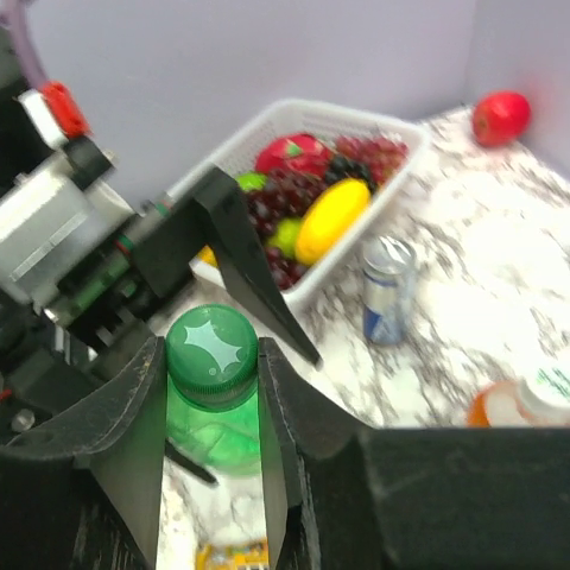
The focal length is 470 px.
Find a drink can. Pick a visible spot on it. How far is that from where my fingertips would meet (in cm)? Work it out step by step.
Where the fingertips would meet: at (214, 349), depth ≈ 14.9 cm
Drink can: at (390, 266), depth ≈ 44.6 cm
Ahead = object depth - fingertip depth = 44.6 - 14.9 = 29.7 cm
Right of the fingertips ≈ 15.6 cm
Down from the fingertips ≈ -4.0 cm
Distance = sqrt(ahead^2 + right^2 + down^2) = sqrt(29.7^2 + 15.6^2 + (-4.0)^2) = 33.8 cm
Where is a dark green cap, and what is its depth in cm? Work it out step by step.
Location: (213, 339)
Edge pixels: (211, 304), (211, 409)
Apparent size = 409 - 304 = 105 px
Real size ≈ 3.2 cm
Depth = focal length * real size / apparent size = 470 * 3.2 / 105 = 14.3 cm
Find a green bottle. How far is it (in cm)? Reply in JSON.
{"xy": [213, 418], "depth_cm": 16.2}
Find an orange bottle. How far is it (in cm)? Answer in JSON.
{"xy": [540, 400], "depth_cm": 25.6}
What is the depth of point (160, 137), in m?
0.76
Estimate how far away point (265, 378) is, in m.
0.11
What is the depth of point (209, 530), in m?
0.46
